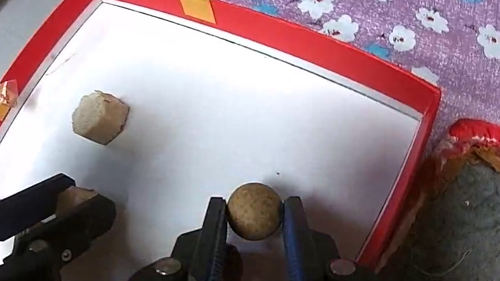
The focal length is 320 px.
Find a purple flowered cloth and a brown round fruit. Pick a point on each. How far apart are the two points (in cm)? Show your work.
Purple flowered cloth: pixel (463, 9), depth ≈ 15.6 cm
Brown round fruit: pixel (254, 206), depth ≈ 11.3 cm
Difference in the image plane ≈ 16.7 cm
Depth difference = 15.6 - 11.3 = 4.3 cm
Total distance = √(difference in the image plane² + depth difference²) = √(16.7² + 4.3²) = 17.2 cm
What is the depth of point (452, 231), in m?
0.106
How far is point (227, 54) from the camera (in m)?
0.174
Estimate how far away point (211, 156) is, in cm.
15.0
